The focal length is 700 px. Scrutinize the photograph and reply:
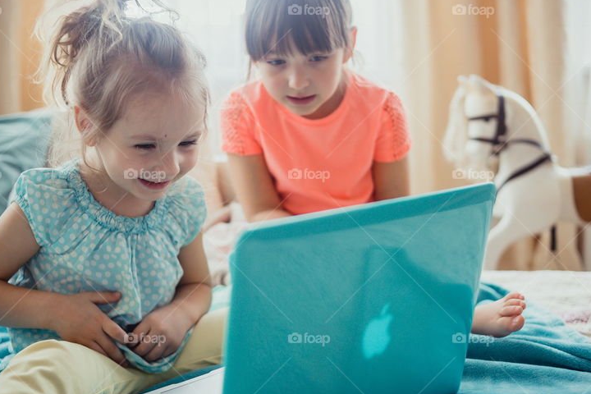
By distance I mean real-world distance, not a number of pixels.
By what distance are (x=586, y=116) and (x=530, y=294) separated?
1.17 metres

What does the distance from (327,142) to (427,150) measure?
35.6 inches

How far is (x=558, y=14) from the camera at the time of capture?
2188mm

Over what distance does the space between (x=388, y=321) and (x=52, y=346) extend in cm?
45

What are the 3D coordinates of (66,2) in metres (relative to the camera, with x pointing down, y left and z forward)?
(-0.29, 0.34, 1.03)

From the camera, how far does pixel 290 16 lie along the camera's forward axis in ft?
4.20

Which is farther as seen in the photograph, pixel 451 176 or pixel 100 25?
pixel 451 176

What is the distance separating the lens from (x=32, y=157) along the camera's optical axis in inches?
64.2

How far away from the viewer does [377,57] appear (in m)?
2.37

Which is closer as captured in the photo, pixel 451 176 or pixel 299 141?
pixel 299 141

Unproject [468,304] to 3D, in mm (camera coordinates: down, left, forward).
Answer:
(126, -204, 823)

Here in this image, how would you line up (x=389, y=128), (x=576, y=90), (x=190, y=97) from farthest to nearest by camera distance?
(x=576, y=90), (x=389, y=128), (x=190, y=97)

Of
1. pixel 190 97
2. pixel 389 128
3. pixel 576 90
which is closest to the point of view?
pixel 190 97

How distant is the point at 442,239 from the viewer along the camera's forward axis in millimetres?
740

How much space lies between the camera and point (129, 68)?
949 mm

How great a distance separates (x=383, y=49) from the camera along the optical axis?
7.75ft

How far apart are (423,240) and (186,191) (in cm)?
51

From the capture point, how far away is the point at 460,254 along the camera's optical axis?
776 millimetres

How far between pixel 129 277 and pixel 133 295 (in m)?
0.03

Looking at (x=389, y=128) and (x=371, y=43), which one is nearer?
(x=389, y=128)

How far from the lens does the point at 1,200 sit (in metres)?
1.52

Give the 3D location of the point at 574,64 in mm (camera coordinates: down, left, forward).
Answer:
(-429, -905, 2252)

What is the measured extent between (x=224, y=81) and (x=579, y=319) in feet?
4.78
